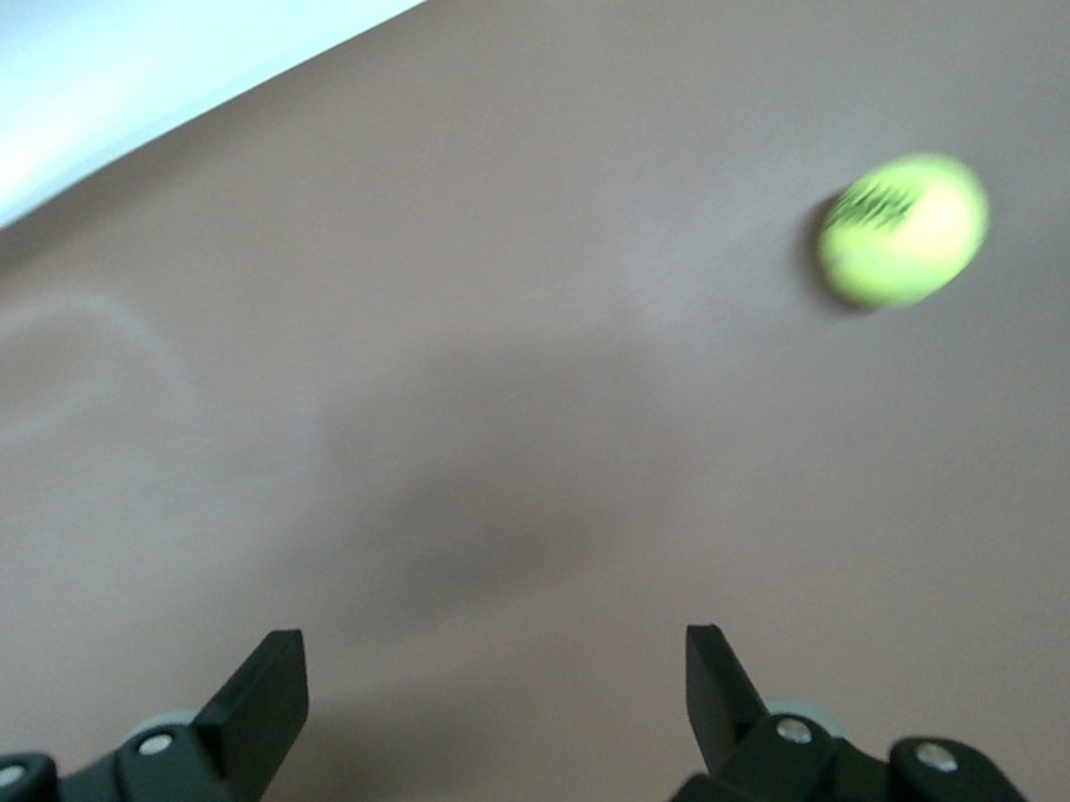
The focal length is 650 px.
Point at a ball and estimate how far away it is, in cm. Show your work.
Pixel: (901, 229)
Edge pixels: (872, 170), (933, 293)
Apparent size = sqrt((933 - 872)^2 + (293 - 170)^2) = 137 px
True size: about 6.8 cm
Depth = focal length * true size / apparent size = 650 * 6.8 / 137 = 32.3 cm
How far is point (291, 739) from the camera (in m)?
0.139
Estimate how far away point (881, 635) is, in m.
0.382
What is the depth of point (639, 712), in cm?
40.2
